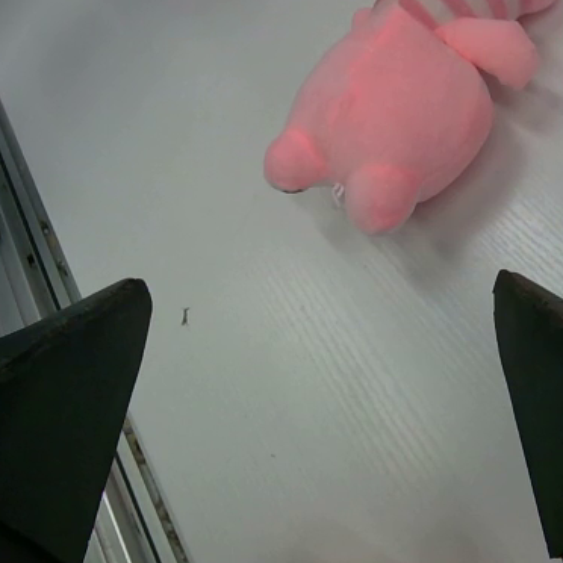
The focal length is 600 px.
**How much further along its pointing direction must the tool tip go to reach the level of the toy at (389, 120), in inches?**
5.8 in

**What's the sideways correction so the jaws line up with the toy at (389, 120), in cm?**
right: 3.0 cm

